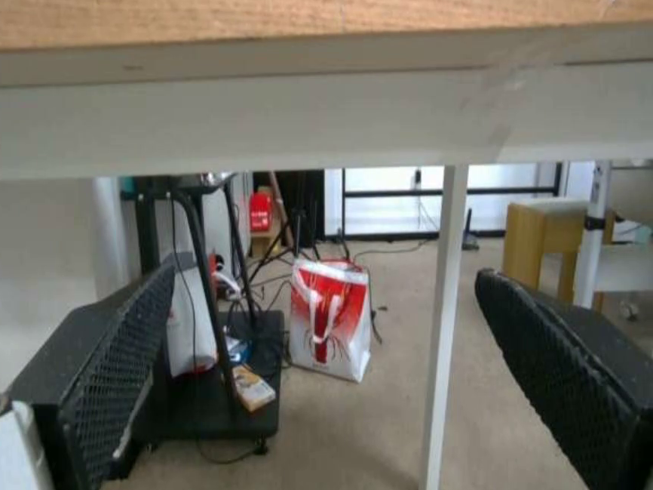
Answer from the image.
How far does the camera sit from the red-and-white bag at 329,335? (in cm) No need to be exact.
133 centimetres
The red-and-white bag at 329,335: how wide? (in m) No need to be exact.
0.30 metres
